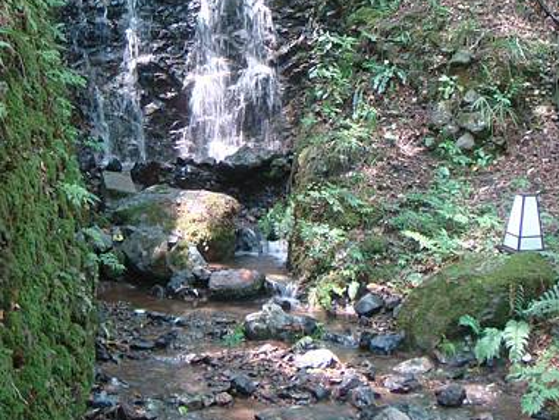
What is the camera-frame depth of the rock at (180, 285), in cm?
743.0
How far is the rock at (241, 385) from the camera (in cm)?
540.6
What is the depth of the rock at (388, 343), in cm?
618.2
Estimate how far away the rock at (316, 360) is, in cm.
582.0
